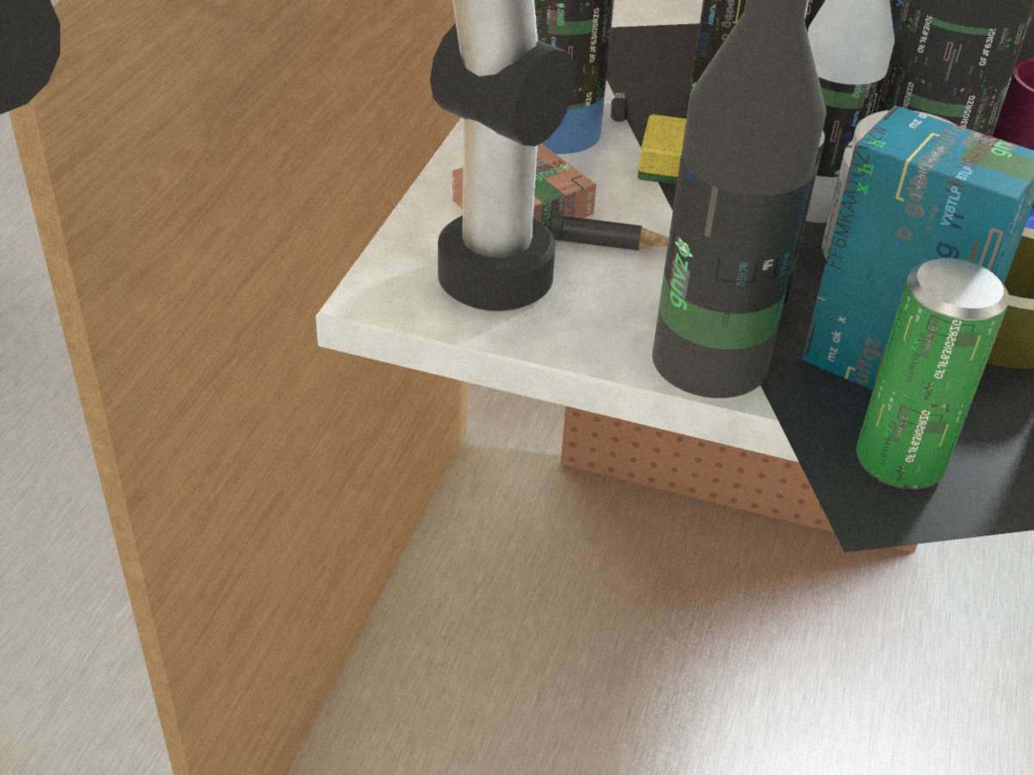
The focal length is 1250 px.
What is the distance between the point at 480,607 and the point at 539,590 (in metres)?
0.094

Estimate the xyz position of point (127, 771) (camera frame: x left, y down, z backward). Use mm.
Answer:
(498, 490, -1601)

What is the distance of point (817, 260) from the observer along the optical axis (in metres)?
0.914

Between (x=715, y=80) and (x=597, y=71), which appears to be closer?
(x=715, y=80)

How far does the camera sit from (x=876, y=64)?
87.0 centimetres

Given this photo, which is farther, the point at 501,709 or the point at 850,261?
the point at 501,709

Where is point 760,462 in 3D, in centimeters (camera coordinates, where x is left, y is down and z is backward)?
(-37.3, 11.6, -192.4)

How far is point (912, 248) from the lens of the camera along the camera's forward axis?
734 millimetres

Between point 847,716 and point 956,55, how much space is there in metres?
1.086

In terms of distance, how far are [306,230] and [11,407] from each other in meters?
1.078

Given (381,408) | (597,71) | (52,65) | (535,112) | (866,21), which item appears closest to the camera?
(52,65)

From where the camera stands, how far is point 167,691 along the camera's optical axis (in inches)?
47.19

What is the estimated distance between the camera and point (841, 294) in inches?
30.70

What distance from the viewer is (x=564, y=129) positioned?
0.998 m

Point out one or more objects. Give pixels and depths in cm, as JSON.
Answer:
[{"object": "marker", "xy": [604, 233], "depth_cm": 90.3}, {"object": "box", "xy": [910, 222], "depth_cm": 72.6}]

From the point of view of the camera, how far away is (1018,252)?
871 millimetres

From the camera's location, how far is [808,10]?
101.9cm

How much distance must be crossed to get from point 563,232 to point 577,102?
0.137 meters
